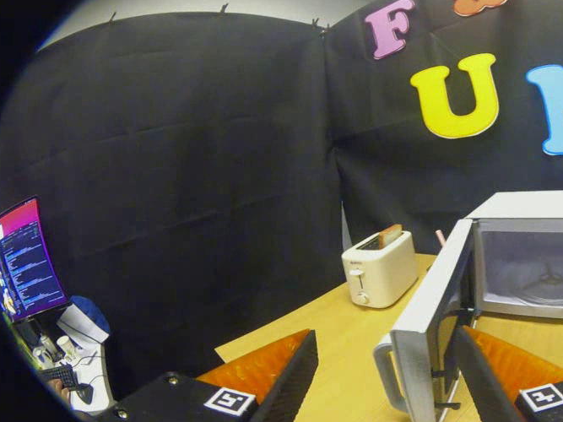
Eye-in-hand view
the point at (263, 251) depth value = 1037 mm
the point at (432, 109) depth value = 759 mm
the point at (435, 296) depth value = 202 mm
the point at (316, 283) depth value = 1117 mm
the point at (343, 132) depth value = 1116 mm
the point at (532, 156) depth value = 502 mm
